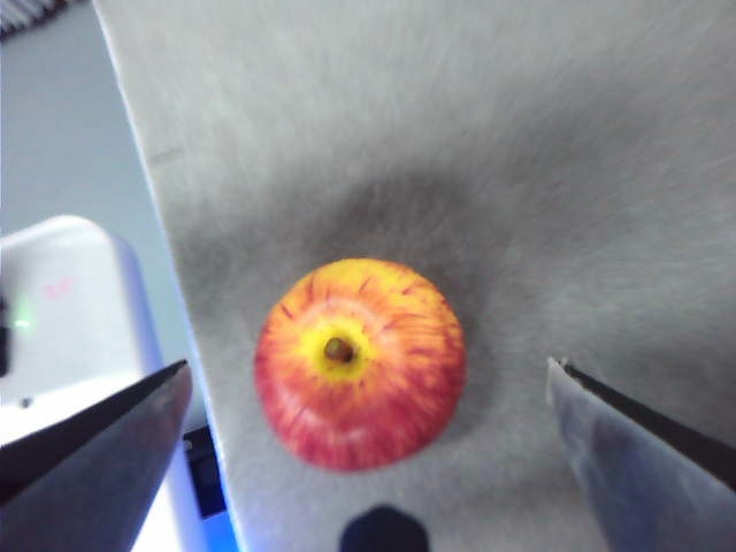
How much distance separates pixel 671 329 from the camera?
0.697 ft

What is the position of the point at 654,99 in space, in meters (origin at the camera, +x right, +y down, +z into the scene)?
(0.125, -0.079, 0.235)

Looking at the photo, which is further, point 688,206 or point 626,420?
point 688,206

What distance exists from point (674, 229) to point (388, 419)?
0.154 meters

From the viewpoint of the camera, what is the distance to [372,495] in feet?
0.703

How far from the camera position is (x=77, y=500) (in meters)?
0.080

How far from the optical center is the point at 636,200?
226 mm

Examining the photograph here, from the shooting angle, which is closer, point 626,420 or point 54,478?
point 54,478

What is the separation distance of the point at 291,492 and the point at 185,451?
118 mm

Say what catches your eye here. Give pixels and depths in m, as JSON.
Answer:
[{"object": "apple", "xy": [360, 363], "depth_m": 0.154}, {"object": "table", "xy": [574, 137], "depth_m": 0.236}]

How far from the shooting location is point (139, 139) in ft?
0.880

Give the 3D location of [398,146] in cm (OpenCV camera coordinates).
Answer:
(1.0, -6.1, 24.7)

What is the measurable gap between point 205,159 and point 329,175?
0.065m

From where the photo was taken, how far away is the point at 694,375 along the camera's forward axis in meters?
0.207

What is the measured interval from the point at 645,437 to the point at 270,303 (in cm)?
17.6

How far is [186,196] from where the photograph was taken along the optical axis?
0.257m

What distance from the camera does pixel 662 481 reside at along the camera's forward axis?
86 mm

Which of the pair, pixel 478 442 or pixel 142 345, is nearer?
pixel 478 442
